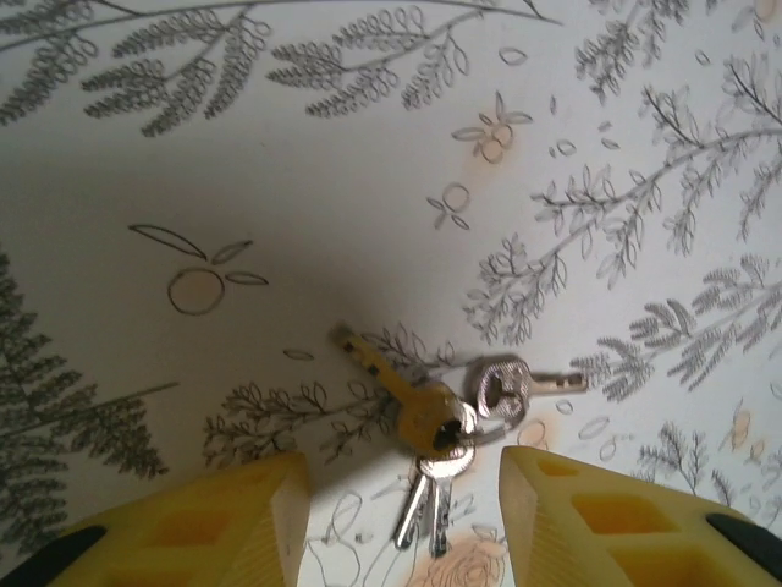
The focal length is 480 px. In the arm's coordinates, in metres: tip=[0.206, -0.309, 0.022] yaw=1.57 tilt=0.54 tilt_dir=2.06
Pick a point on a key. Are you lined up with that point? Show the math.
Key: at (428, 424)
Where the gripper would land: (384, 448)
Offset right in the image ≈ 0.009 m
Offset up in the image ≈ 0.005 m
Image right, in the arm's axes = (cos(yaw), sin(yaw)) = (cos(1.57), sin(1.57)) = (0.001, 1.000)
Image up, in the arm's axes = (-sin(yaw), cos(yaw)) = (-1.000, 0.001)
Move = offset right · image right + offset up · image up = 0.009 · (0.001, 1.000) + 0.005 · (-1.000, 0.001) = (-0.005, 0.009) m
Target = tip + move = (0.206, -0.309) + (-0.005, 0.009) = (0.201, -0.300) m
Distance to move = √((-0.005)² + 0.009²) = 0.010 m
Lined up (within 0.02 m)? 0.010 < 0.02, so yes
